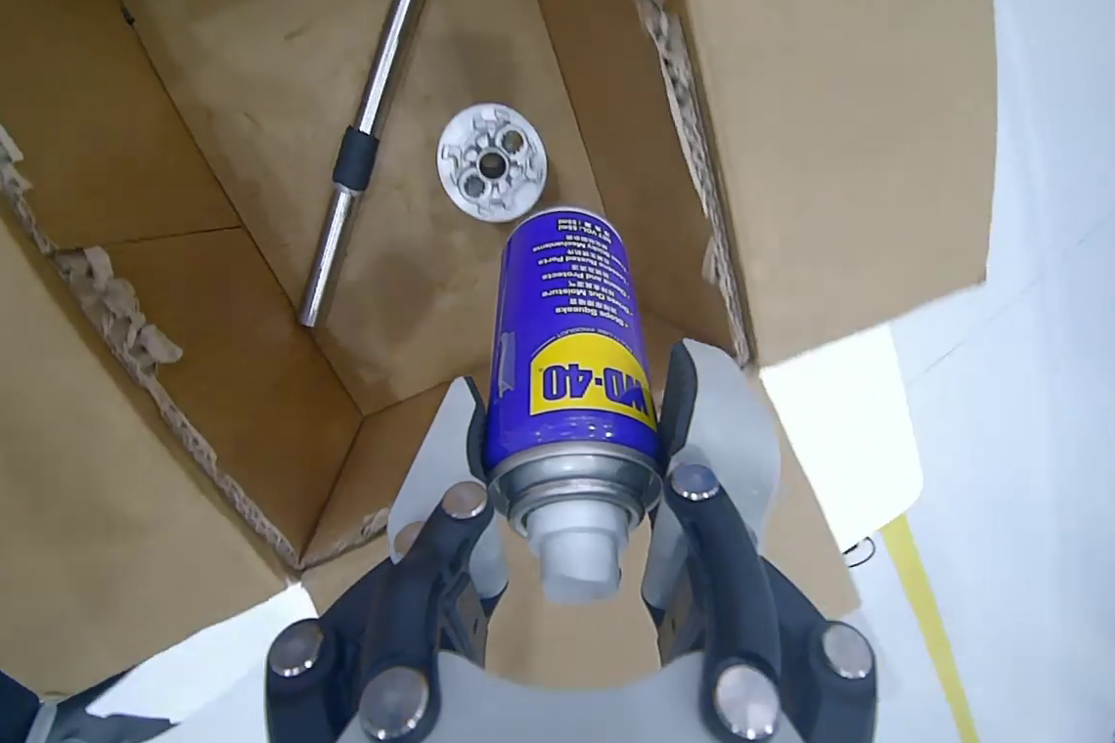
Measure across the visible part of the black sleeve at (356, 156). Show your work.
Actual span ≈ 3.5 cm
Endpoints: (347, 189), (364, 131)
Span in the image = sqrt((364 - 347)^2 + (189 - 131)^2) = 60 px
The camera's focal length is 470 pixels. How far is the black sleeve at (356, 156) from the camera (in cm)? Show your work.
Distance from the camera = focal length * actual span / span in the image = 470 * 3.5 / 60 = 27.4 cm
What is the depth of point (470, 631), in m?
0.08
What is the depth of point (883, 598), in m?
1.61
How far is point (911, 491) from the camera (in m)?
0.52
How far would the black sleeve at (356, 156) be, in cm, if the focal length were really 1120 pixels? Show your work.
Distance from the camera = focal length * actual span / span in the image = 1120 * 3.5 / 60 = 65.3 cm
